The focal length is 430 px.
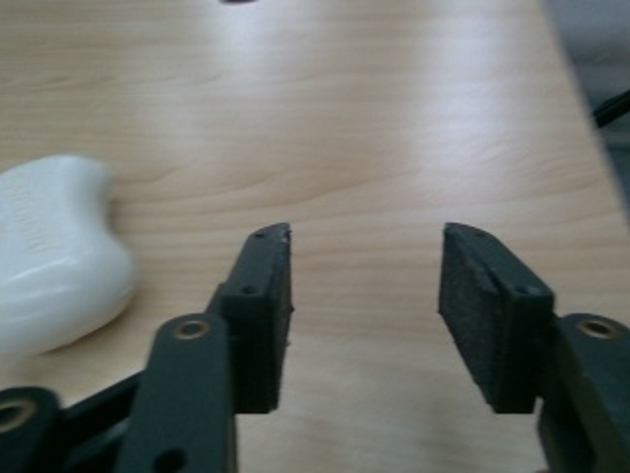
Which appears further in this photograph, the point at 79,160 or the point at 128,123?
the point at 128,123

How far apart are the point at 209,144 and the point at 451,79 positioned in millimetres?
142

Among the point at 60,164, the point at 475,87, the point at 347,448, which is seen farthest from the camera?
the point at 475,87

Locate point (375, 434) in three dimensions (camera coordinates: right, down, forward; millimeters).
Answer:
(17, 55, 117)

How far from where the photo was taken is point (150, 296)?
16.3 cm

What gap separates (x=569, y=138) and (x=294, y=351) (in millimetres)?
159

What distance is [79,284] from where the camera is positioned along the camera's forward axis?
0.139m

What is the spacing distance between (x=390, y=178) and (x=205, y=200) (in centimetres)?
8.4

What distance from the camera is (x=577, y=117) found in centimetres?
20.3

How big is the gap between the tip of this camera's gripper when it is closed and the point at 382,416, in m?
0.046

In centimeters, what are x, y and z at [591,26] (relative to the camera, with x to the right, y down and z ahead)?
(87.4, -66.3, 130.2)

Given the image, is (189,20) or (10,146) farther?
(189,20)

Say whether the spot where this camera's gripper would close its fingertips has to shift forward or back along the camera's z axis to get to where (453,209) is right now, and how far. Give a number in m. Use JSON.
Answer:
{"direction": "forward", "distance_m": 0.060}

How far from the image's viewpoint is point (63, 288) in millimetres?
137

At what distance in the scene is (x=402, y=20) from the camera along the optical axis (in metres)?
0.314

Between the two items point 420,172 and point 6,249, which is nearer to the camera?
point 6,249

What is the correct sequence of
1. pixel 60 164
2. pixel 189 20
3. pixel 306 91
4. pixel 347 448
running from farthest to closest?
pixel 189 20 → pixel 306 91 → pixel 60 164 → pixel 347 448

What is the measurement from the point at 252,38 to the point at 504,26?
7.14 inches

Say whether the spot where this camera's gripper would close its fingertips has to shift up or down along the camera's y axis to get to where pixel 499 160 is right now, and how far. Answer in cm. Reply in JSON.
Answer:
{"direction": "up", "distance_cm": 4.1}

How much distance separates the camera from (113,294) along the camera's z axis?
0.143m

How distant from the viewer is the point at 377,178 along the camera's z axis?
0.631 feet

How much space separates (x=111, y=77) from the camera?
309mm

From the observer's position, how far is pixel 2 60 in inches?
14.24

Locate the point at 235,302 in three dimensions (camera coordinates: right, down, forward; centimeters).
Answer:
(-1.3, 1.1, 7.2)

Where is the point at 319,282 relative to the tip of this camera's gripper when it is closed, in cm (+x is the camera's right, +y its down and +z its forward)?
(-1.2, 1.0, 4.4)

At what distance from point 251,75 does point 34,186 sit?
155 mm

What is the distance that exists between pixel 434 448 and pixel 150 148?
20.1 centimetres
